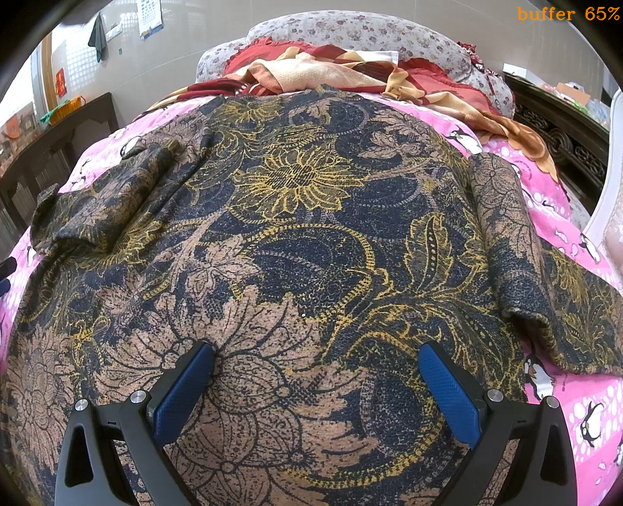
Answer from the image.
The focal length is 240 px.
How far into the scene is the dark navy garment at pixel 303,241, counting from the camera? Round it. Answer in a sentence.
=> The picture puts the dark navy garment at pixel 303,241 at a depth of 14cm.
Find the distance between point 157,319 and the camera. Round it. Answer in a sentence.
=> The range from the camera to point 157,319 is 11cm.
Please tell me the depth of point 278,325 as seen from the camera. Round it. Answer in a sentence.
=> From the lens, point 278,325 is about 11cm away.
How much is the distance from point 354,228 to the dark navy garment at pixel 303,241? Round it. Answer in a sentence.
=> A straight line from point 354,228 to the dark navy garment at pixel 303,241 would be 3cm long.
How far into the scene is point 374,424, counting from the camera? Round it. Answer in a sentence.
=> The z-distance from the camera to point 374,424 is 8cm.
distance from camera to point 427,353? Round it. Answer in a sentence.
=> The picture puts point 427,353 at a depth of 9cm.
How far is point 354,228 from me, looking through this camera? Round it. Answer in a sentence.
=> Measured from the camera, point 354,228 is 14cm away.
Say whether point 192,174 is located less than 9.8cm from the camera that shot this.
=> no
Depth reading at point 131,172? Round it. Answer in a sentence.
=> From the lens, point 131,172 is about 18cm away.
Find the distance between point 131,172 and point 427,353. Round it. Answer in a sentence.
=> The actual distance between point 131,172 and point 427,353 is close to 29cm.
